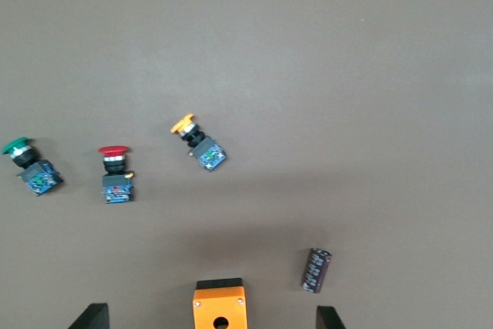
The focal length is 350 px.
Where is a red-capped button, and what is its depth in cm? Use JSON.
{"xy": [112, 150], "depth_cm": 47.7}
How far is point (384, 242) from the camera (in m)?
0.547
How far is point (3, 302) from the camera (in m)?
0.538
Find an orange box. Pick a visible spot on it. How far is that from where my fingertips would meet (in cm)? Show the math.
Where the fingertips would meet: pixel (215, 314), depth: about 16.4 cm
Orange box: pixel (220, 303), depth: about 48.8 cm
Forward = object depth - fingertip depth = 48.8 - 16.4 = 32.4 cm
Right of the fingertips: about -1.6 cm
Down from the fingertips: about 10.2 cm
Total distance = sqrt(forward^2 + right^2 + down^2) = sqrt(32.4^2 + (-1.6)^2 + 10.2^2) = 34.0 cm
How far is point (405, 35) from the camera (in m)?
0.494
